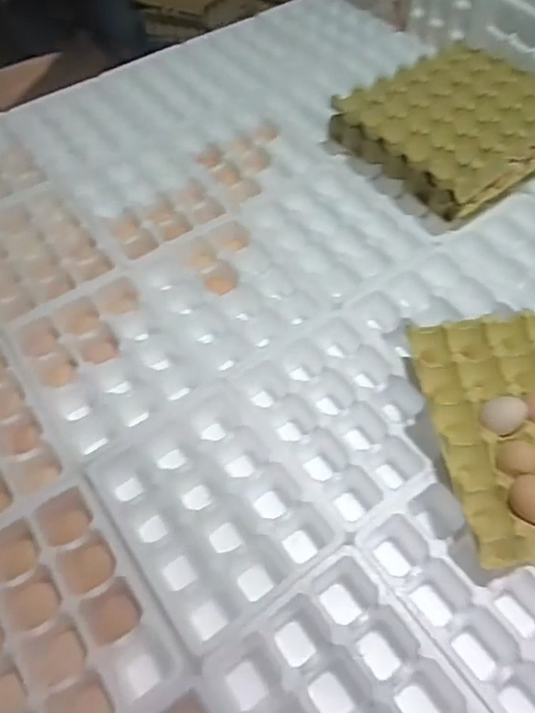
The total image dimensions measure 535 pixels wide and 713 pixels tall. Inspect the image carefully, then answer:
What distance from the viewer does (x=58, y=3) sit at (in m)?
2.09

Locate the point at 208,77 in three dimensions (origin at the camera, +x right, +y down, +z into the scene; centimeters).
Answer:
(-11.4, -54.5, 112.0)

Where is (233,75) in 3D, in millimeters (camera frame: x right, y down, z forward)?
(-63, -547, 1113)

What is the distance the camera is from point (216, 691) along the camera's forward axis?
53.5cm

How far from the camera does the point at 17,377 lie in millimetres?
746

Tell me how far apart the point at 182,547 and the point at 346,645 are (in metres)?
0.20

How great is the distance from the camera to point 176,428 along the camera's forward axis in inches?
29.12

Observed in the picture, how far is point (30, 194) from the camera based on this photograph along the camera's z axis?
967 mm

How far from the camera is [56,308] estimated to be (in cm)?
80.0

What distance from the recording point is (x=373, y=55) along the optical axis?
1168mm

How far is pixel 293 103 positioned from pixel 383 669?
904 millimetres

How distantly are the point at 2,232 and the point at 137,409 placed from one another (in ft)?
1.28

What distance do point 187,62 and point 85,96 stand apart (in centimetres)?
21.5

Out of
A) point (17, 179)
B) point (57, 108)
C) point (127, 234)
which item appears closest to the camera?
point (127, 234)

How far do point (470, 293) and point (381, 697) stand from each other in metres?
0.49

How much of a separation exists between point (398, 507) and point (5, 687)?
0.41m

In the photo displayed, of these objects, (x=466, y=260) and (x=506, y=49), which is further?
(x=506, y=49)

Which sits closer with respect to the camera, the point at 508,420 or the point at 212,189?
the point at 508,420

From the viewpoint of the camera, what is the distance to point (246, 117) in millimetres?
1026

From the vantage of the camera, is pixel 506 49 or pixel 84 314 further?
pixel 506 49

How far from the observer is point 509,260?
80.9cm

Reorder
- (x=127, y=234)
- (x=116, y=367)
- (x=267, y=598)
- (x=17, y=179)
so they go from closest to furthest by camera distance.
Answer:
1. (x=267, y=598)
2. (x=116, y=367)
3. (x=127, y=234)
4. (x=17, y=179)

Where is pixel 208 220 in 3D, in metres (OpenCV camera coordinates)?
(-0.090, -0.211, 0.889)
